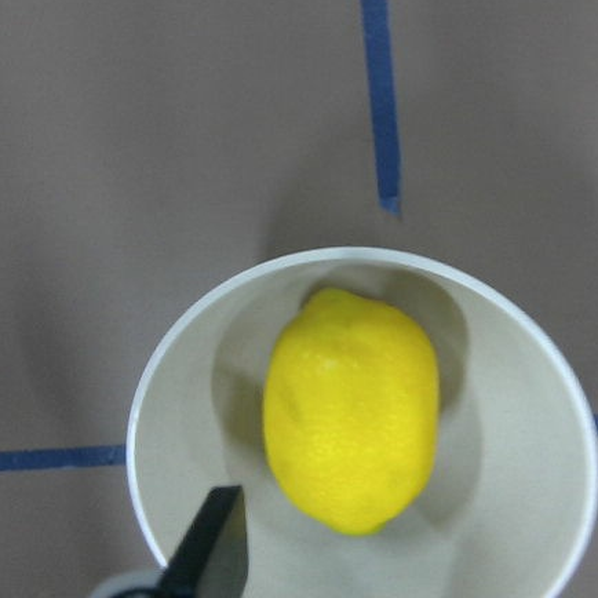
Query: So how far away from us is the lemon in this picture (millimeters)?
Result: 208
Query: So how far away from us is the bowl in this picture (millimeters)?
Result: 237
Query: Do you know how wide the lemon is (millimeters)?
Result: 61
Query: Compute the norm of the vector from the bowl at (525, 460) to the lemon at (352, 411). Measure in millimeters.
Result: 73
